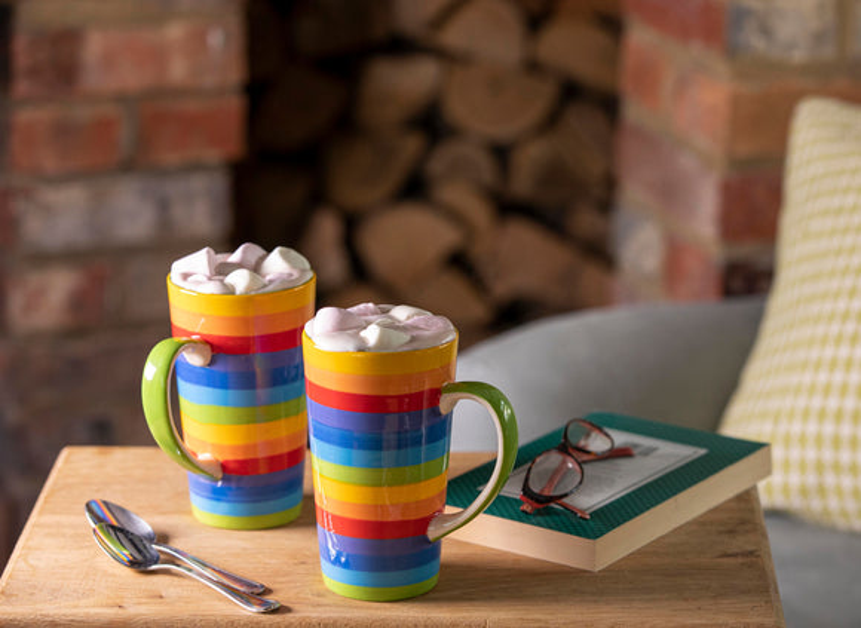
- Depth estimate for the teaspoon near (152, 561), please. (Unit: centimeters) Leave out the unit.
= 102.0
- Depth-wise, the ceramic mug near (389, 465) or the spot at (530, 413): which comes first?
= ceramic mug near (389, 465)
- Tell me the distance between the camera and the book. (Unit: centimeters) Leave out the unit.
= 106.8
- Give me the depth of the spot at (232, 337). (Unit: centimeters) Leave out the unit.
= 102.0
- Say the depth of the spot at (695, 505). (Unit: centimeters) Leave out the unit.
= 109.1
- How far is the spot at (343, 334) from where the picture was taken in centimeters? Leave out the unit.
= 95.6
